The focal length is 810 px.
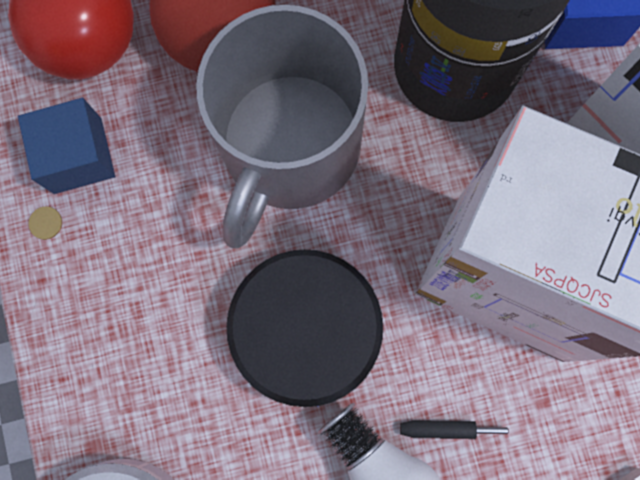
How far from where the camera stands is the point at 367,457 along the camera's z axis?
0.423 m

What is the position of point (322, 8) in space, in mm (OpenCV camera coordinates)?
(1, -143, 502)

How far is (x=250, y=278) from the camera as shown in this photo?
440 millimetres

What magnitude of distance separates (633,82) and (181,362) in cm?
27.9

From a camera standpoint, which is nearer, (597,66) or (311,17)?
(311,17)

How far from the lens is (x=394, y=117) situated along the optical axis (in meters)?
0.490

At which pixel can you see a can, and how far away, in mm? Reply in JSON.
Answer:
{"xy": [304, 328], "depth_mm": 434}

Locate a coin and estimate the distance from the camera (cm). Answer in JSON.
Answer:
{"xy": [45, 223], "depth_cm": 48.0}

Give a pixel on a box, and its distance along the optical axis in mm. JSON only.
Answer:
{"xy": [577, 247], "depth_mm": 305}

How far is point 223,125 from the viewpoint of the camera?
0.470 metres

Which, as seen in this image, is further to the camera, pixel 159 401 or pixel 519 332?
pixel 159 401

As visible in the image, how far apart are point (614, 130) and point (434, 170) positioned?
118 mm

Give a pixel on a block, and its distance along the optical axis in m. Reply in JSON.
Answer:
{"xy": [66, 146], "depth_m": 0.450}

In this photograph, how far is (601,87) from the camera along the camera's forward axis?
373mm

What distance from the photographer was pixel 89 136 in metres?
0.450

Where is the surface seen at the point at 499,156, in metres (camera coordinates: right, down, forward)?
(0.069, -0.032, 0.315)

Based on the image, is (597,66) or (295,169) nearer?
(295,169)

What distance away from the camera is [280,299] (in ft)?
1.434

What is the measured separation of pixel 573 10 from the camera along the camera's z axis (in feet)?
1.479

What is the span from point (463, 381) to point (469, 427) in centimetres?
2.7
